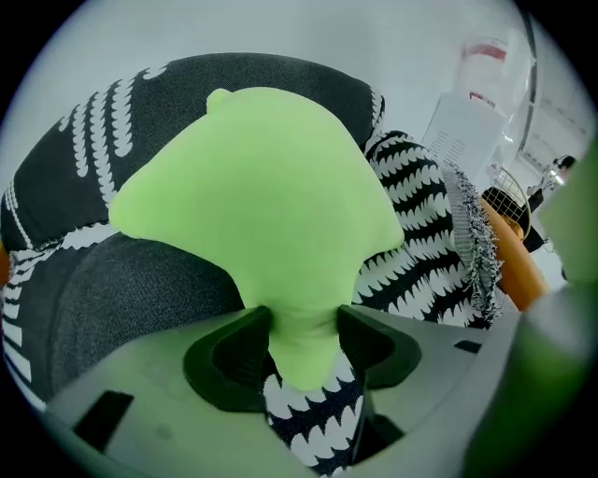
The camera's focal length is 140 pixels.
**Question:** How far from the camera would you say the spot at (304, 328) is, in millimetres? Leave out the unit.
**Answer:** 88

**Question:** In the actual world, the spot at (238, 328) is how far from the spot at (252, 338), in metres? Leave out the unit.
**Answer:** 0.016

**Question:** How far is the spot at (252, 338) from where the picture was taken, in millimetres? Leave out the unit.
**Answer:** 65

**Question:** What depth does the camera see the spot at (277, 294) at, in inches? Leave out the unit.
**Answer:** 3.5

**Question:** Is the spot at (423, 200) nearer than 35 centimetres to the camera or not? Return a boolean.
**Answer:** true

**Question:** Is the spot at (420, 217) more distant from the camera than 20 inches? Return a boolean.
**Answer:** false

